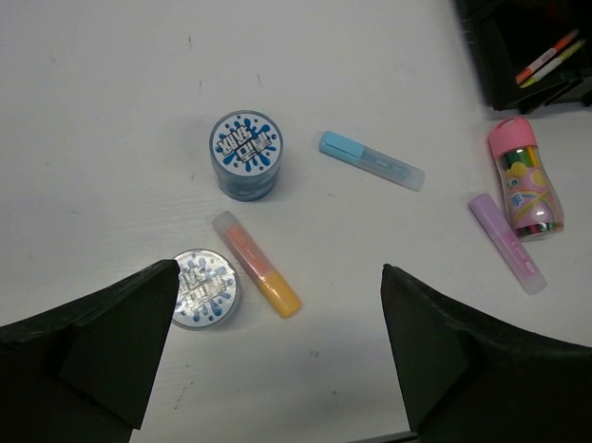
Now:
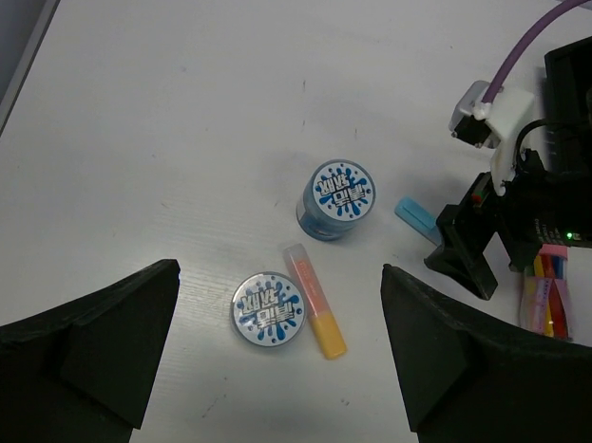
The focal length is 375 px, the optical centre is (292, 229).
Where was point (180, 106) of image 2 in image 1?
[61, 103]
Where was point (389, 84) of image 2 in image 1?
[282, 15]
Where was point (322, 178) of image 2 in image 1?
[221, 137]
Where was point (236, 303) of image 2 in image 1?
hidden
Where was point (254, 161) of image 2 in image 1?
[157, 139]
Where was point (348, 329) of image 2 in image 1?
[299, 282]
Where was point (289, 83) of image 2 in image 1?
[173, 45]
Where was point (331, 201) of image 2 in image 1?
[236, 159]
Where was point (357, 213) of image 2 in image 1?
[267, 164]
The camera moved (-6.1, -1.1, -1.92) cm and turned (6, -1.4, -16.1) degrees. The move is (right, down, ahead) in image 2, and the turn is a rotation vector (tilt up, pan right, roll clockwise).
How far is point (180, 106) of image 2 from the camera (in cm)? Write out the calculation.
Same point in image 1: (61, 103)
Lens distortion: small
Without the rotation = (61, 103) rotated by (-6, 1.4, 16.1) degrees = (118, 92)
Shift in x = 118 − 180 = -62 px
Pixels from centre = 118 − 292 = -174 px
Depth = (focal length × move right − pixels from centre × move ahead) / shift = (375 × (-6.1) − (-174) × (-1.92)) / (-62) = (-2287.5 − 334.08) / (-62) = -2621.58 / (-62) = 42.3 cm
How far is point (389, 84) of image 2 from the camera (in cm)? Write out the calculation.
Same point in image 1: (282, 15)
Lens distortion: small
Without the rotation = (282, 15) rotated by (-6, 1.4, 16.1) degrees = (343, 70)
Shift in x = 343 − 389 = -46 px
Pixels from centre = 343 − 292 = 51 px
Depth = (focal length × move right − pixels from centre × move ahead) / shift = (375 × (-6.1) − 51 × (-1.92)) / (-46) = (-2287.5 − (-97.92)) / (-46) = -2189.58 / (-46) = 47.6 cm
